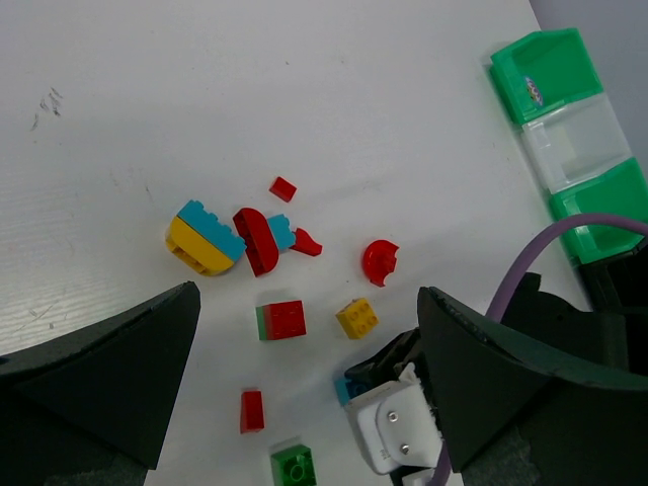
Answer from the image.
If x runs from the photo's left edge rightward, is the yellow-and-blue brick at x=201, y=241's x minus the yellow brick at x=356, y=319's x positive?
no
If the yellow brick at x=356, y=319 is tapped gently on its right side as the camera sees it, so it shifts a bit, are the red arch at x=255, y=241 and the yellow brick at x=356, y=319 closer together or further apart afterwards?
closer together
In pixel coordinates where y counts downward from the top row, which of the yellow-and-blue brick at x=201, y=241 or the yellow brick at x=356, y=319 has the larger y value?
the yellow brick
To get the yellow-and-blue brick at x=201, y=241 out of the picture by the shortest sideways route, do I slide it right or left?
left
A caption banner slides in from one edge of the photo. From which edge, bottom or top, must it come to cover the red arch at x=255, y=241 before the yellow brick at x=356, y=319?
top
